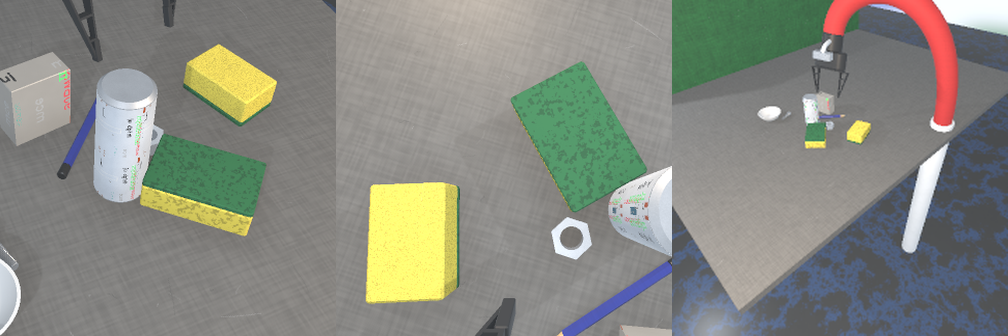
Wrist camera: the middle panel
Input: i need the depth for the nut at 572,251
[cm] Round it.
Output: 25 cm.
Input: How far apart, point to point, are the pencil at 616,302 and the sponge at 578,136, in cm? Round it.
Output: I get 15 cm.
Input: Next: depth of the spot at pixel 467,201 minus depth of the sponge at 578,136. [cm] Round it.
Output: Estimated 5 cm.
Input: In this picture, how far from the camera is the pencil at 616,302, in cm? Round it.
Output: Depth: 24 cm.
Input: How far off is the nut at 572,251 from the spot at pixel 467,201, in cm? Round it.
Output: roughly 11 cm
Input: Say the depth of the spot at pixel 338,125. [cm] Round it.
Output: The depth is 32 cm.
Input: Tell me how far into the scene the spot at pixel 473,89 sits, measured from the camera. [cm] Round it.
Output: Estimated at 30 cm.
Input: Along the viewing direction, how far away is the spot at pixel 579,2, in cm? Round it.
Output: 30 cm.
